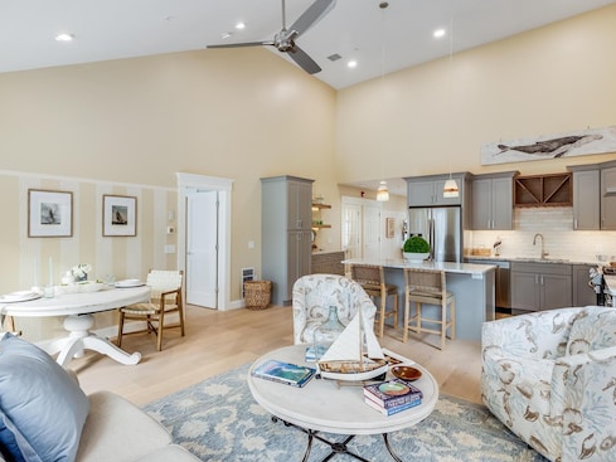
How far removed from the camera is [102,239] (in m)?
4.10

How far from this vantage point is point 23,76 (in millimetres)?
3374

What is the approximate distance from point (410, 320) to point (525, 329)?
1.84m

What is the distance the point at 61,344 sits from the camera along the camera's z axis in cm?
337

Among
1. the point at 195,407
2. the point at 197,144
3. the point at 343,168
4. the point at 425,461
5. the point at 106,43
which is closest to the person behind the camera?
the point at 425,461

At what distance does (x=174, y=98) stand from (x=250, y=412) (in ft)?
13.9

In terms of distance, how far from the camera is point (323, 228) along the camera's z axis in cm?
768

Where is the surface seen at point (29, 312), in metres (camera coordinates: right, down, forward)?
(-2.27, 0.67, 2.70)

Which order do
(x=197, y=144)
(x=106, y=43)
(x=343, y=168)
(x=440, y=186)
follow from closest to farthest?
(x=106, y=43) → (x=197, y=144) → (x=440, y=186) → (x=343, y=168)

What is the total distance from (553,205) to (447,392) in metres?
4.30

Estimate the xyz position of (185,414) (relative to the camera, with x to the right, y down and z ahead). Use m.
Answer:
(-0.89, 1.33, 2.50)

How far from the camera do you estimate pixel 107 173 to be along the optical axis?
4.13m

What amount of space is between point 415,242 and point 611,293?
2110 millimetres

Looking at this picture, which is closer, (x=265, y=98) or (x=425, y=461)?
(x=425, y=461)

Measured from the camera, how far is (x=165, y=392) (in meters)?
2.86

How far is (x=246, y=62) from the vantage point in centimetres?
601

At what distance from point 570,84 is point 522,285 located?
315 centimetres

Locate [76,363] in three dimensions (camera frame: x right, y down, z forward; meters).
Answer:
(-2.37, 1.34, 3.42)

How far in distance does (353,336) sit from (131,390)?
6.88ft

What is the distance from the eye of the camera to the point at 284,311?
5.76 metres

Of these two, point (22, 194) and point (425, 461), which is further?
point (22, 194)

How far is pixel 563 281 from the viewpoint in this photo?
18.0 feet

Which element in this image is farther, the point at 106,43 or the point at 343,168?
the point at 343,168
